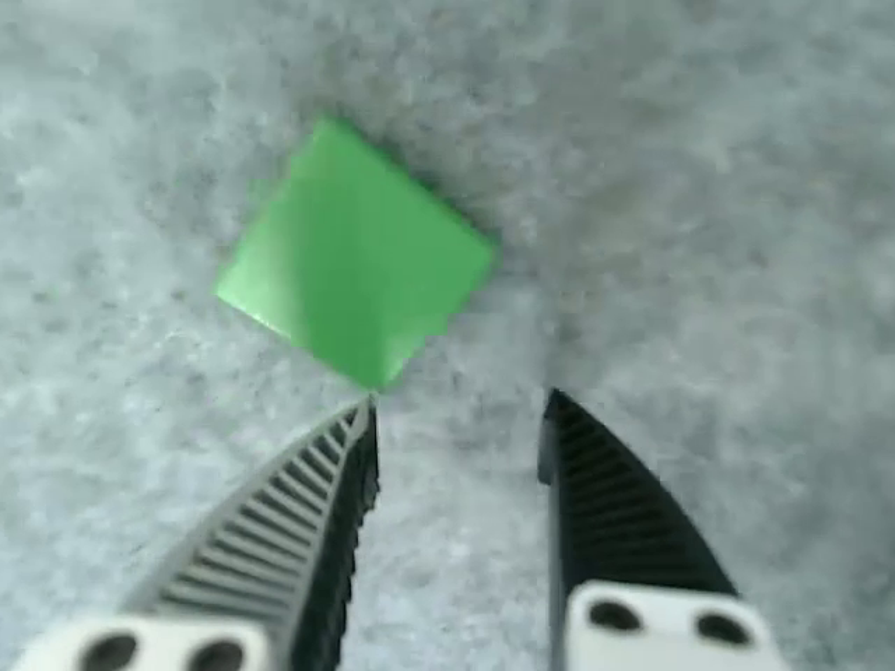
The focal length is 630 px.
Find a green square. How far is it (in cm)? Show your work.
Location: (355, 264)
Endpoints: (305, 347), (412, 181)
Size in pixels = √((412 - 305)² + (347 - 181)²) = 197 px
Physical size ≈ 3.5 cm
Distance from the camera = focal length · physical size / size in pixels = 630 · 3.5 / 197 = 11.2 cm
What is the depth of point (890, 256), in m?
0.120
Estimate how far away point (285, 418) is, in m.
0.132
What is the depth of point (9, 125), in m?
0.106
